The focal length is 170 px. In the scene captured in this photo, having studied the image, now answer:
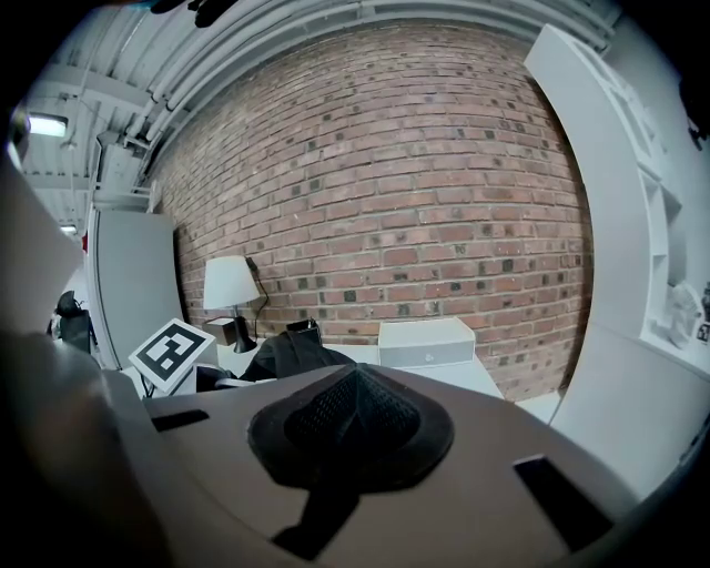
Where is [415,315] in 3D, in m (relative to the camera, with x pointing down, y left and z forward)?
(0.113, -0.196, 0.532)

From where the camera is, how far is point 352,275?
56.4 cm

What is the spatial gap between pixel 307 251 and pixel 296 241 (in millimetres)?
61

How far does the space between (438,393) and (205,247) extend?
1136mm

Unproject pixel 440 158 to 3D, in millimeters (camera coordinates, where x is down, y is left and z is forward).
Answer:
(-405, -278, 442)

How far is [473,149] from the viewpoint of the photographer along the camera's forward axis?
0.407m

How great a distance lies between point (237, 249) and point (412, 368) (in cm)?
83.5

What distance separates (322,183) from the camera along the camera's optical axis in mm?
545

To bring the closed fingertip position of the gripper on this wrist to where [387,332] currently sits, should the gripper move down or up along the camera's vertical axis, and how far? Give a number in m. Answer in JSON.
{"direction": "down", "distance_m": 0.092}

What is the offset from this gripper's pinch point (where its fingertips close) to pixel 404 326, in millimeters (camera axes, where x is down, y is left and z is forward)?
(83, -151, 376)

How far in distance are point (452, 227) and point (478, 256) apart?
0.413 feet

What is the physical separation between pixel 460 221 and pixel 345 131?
52.1 centimetres

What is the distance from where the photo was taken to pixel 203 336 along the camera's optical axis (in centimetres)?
11.4

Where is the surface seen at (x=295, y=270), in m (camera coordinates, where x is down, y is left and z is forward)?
(-0.043, 0.230, 0.613)

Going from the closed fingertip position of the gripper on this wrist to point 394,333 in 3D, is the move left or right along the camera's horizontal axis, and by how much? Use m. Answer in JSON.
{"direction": "right", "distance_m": 0.114}

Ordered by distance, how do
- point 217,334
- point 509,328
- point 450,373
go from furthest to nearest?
point 217,334 → point 509,328 → point 450,373

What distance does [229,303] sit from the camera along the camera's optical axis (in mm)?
493

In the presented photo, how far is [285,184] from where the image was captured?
578mm

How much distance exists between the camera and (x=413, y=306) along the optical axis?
53.0 centimetres

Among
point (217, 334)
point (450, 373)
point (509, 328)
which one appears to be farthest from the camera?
point (217, 334)

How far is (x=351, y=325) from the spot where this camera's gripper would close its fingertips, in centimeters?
49.5

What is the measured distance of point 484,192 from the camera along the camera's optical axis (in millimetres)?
425

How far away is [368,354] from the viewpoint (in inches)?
19.88

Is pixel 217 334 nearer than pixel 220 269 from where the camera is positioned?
No

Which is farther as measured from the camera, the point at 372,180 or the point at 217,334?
the point at 217,334

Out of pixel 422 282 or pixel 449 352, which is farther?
pixel 422 282

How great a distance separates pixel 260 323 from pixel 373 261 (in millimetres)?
580
